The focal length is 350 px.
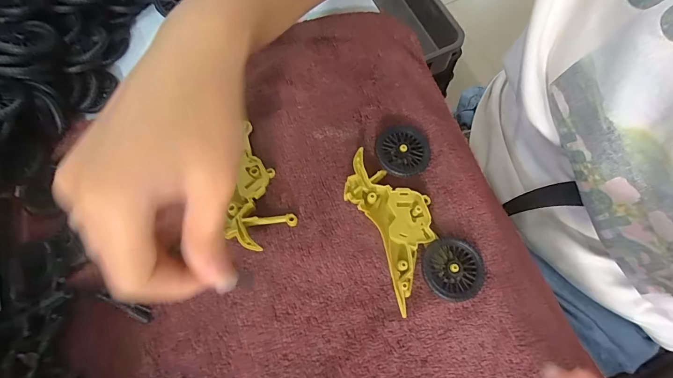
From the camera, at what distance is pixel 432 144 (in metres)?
0.251

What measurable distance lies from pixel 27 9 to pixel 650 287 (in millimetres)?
516

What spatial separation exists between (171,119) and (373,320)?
161mm

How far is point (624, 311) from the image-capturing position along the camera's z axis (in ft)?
1.011

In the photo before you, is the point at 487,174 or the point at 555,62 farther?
the point at 487,174

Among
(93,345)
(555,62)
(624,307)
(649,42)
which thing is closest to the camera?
(649,42)

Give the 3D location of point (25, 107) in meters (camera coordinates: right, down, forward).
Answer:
(-0.227, -0.059, 0.255)

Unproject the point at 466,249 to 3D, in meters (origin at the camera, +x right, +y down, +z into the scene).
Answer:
(0.082, 0.038, 0.220)

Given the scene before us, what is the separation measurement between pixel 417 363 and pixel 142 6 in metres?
0.359

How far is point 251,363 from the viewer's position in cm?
21.3

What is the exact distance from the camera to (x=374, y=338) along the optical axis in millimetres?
212

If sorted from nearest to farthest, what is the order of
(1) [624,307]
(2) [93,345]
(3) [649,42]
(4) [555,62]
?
(3) [649,42] → (2) [93,345] → (4) [555,62] → (1) [624,307]

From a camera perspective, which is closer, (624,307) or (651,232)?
(651,232)

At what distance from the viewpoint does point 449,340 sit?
21.0 cm

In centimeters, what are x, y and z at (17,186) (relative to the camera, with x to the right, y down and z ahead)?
(-23.6, -0.2, 25.8)

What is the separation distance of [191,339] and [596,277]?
333mm

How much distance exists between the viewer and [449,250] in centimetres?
22.2

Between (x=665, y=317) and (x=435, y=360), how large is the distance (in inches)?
9.66

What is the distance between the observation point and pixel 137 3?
306 mm

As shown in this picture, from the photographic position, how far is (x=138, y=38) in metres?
0.313

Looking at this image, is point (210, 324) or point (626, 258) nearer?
point (210, 324)

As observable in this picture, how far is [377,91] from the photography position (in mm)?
268

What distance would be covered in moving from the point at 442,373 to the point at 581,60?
21.3 cm
